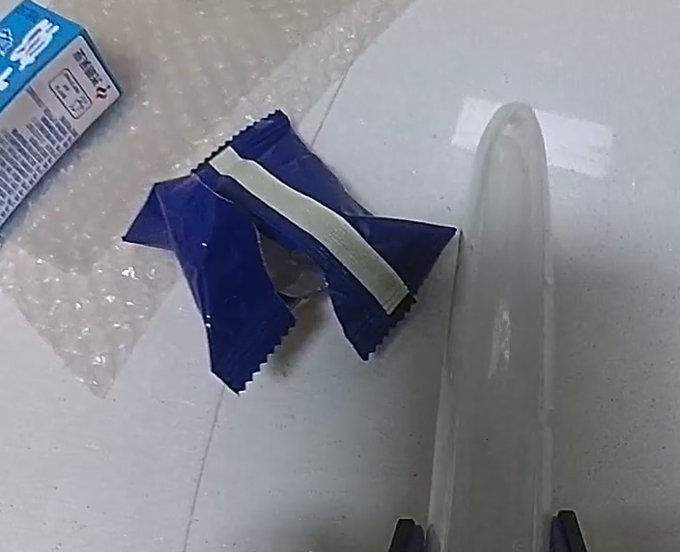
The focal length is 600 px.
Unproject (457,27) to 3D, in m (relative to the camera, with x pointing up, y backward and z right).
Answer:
(0.106, -0.232, 0.043)

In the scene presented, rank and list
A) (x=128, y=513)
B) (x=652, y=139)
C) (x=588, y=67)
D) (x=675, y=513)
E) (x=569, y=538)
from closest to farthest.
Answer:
(x=569, y=538) → (x=675, y=513) → (x=128, y=513) → (x=652, y=139) → (x=588, y=67)

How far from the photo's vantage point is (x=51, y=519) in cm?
16.4

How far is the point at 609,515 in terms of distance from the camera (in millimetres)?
138

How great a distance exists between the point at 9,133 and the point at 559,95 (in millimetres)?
205

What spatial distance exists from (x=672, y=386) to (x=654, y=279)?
0.04 meters

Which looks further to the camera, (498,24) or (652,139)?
(498,24)

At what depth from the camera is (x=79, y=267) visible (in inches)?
7.99

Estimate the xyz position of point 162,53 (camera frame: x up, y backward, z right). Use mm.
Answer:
(102, -249, -83)

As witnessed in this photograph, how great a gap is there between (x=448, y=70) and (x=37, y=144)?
160 millimetres

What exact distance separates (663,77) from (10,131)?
251mm

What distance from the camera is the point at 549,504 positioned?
14.0 cm

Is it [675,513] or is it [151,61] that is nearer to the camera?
[675,513]

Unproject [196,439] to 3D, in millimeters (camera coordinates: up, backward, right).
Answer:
(-46, -168, -44)

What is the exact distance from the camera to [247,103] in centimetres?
22.5

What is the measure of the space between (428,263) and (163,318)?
0.09m

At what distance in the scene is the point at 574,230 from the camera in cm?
18.0

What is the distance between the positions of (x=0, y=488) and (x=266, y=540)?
101 mm

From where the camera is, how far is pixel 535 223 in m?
0.18

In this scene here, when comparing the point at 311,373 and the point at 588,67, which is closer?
the point at 311,373

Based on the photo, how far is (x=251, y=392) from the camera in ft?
0.56

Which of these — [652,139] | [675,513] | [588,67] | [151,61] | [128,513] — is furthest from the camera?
[151,61]

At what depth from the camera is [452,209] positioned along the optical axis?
189 mm
